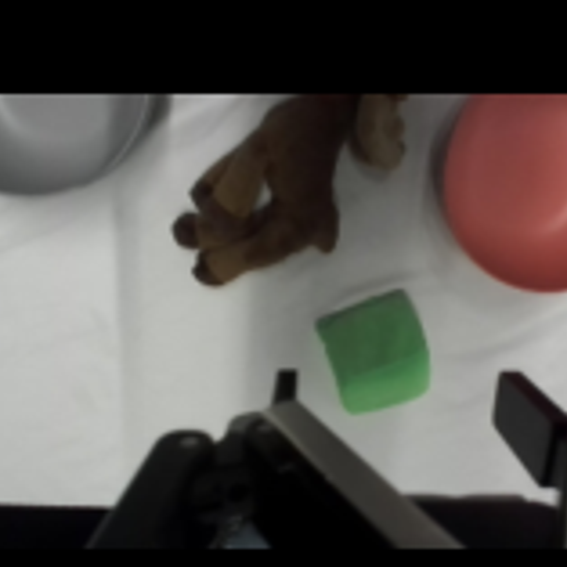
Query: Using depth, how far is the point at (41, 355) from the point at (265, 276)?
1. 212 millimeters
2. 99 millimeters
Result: 1
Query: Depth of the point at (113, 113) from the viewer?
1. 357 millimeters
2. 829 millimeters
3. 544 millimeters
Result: 1
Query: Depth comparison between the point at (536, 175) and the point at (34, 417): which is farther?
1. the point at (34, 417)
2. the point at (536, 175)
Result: 1
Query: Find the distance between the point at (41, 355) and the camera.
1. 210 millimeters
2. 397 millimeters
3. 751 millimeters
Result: 2
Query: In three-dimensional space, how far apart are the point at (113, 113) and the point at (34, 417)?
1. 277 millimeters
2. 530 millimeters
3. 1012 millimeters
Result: 1
